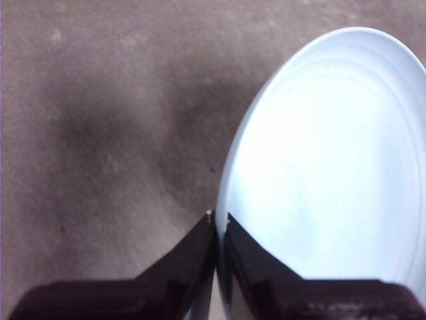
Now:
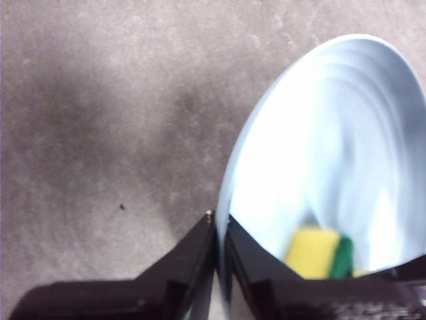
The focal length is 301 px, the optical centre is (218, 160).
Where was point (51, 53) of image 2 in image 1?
[171, 75]
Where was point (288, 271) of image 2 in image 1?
on the gripper
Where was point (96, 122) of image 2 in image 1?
[198, 117]
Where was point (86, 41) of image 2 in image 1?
[191, 67]
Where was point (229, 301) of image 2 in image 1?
on the gripper
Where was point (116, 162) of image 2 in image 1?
[209, 142]
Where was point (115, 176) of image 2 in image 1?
[209, 150]
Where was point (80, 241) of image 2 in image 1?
[190, 188]
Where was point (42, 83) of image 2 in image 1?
[167, 93]
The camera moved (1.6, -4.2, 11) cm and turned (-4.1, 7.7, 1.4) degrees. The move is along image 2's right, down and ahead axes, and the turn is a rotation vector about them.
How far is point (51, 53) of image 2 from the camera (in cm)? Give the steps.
Same point in image 1: (171, 75)
Lens distortion: small
Without the rotation = (171, 75) rotated by (4.1, -7.7, -1.4) degrees = (124, 50)
Disparity in x = 124 − 51 = 73 px
Pixels from centre = 124 − 218 = -94 px
Depth = (focal length × move right − pixels from centre × move ahead) ÷ disparity = (301 × 1.6 − (-94) × 11) ÷ 73 = (481.6 − (-1034)) ÷ 73 = 1515.6 ÷ 73 = 20.8 cm
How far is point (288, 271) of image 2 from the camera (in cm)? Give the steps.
Same point in image 1: it moves with the camera, so can't triangulate
Estimated depth ≈ 8.3 cm
